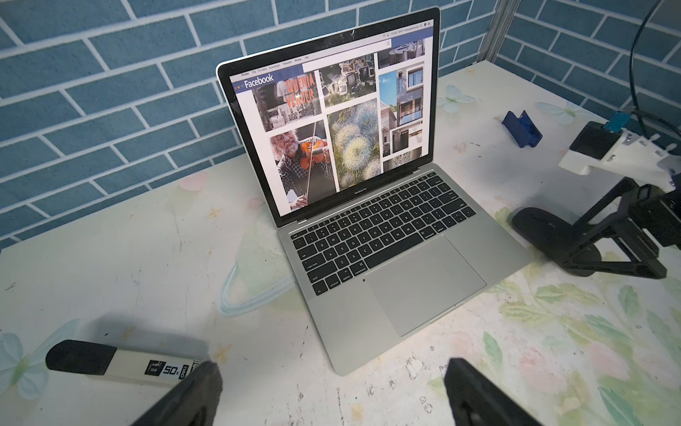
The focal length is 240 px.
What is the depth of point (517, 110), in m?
0.527
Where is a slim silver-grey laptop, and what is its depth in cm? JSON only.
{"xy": [396, 247], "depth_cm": 34.9}
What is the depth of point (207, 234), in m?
0.389
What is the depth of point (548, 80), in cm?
58.5
